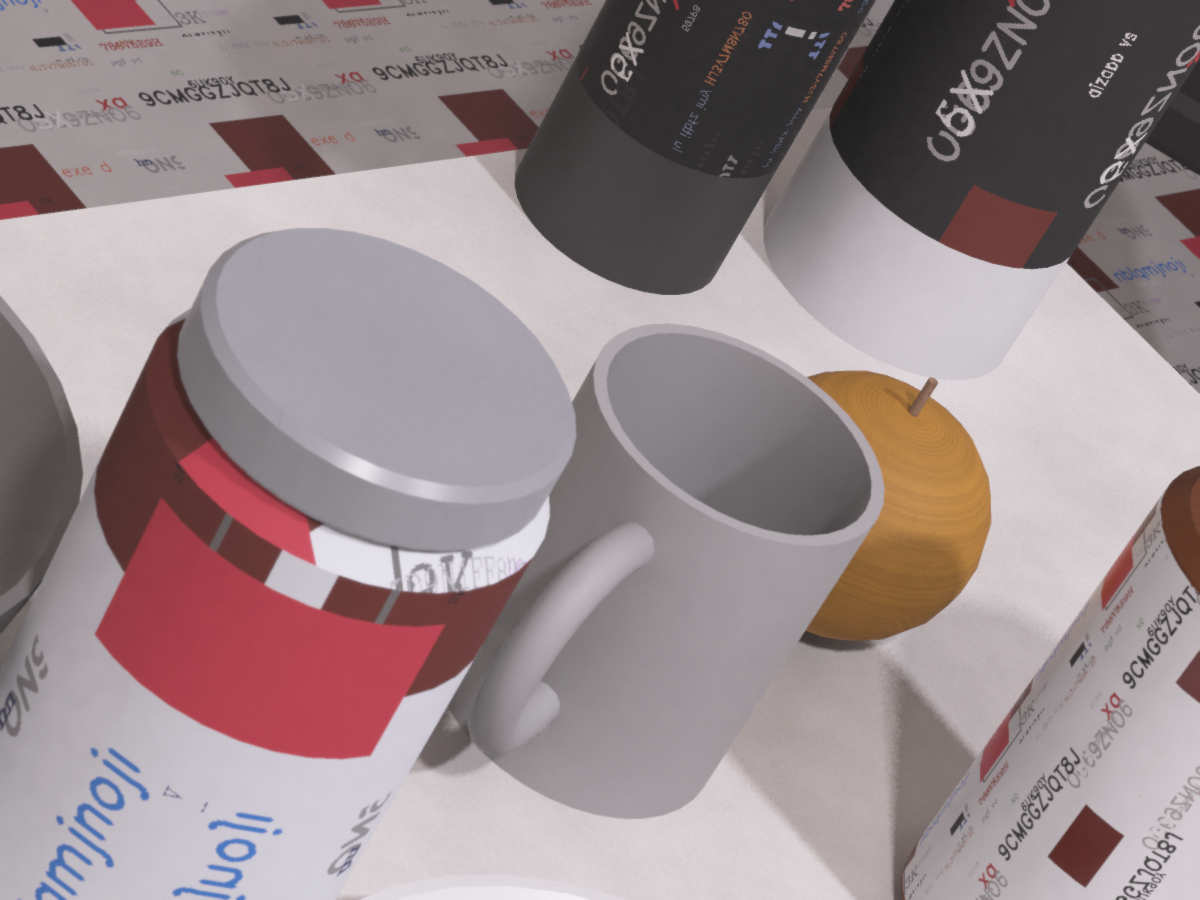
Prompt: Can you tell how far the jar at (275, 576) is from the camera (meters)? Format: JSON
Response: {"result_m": 0.597}

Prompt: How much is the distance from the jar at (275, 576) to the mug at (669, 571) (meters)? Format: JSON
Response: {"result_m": 0.148}

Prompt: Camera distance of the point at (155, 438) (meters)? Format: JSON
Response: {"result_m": 0.605}

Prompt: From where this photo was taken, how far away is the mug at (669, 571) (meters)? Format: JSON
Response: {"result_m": 0.728}

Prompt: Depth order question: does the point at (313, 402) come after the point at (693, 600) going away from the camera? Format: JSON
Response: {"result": false}

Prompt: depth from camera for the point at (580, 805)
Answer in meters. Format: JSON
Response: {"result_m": 0.766}

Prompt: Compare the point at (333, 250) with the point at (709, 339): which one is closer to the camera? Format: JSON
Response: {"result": "point at (333, 250)"}

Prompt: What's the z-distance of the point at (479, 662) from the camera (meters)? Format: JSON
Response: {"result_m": 0.764}

